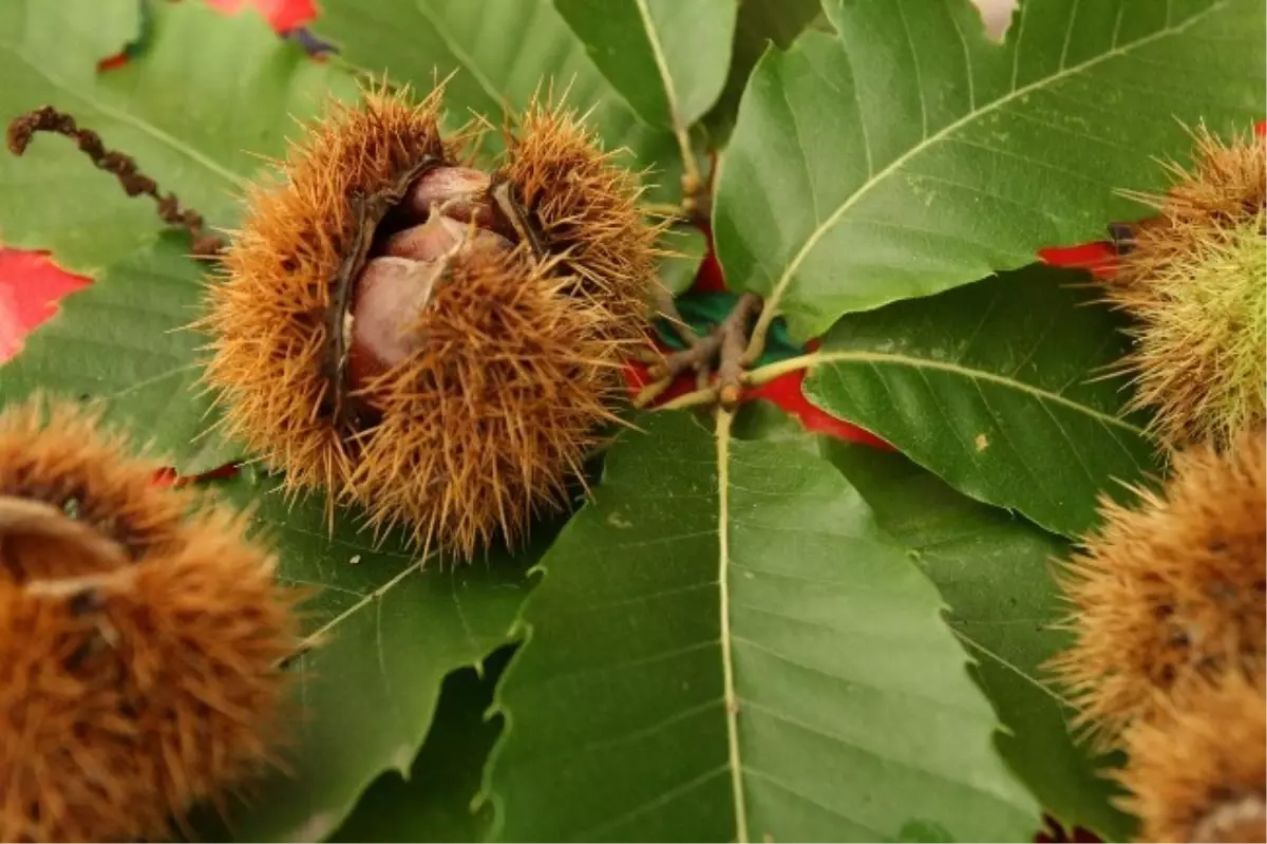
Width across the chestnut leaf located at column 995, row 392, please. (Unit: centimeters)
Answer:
4.4 cm
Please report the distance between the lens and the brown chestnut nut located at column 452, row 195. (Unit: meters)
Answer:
0.299 m
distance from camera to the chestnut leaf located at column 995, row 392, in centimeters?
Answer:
33.0 cm
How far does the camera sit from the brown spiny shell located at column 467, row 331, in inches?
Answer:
11.0 in
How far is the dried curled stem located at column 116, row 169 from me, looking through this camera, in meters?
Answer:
0.337 m
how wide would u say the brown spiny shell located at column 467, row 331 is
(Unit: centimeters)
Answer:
7.3 cm
